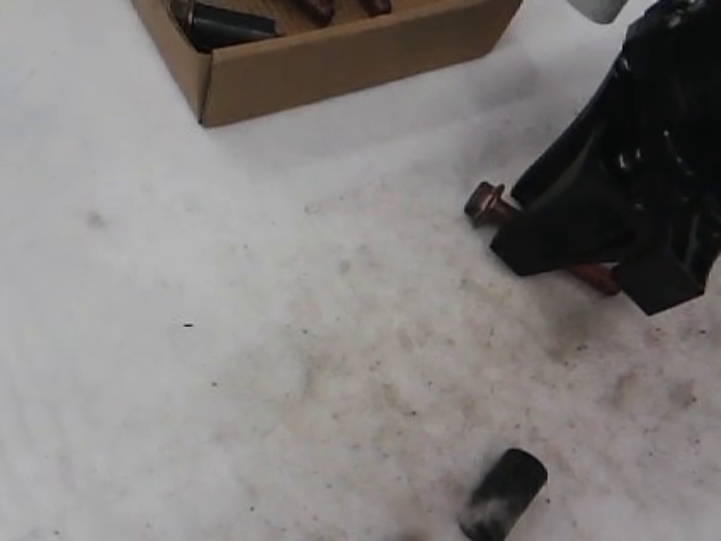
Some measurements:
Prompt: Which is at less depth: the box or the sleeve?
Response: the sleeve

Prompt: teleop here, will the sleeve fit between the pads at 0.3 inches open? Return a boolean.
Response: false

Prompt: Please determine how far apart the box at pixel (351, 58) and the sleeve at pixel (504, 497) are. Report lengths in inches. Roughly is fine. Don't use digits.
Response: eight inches

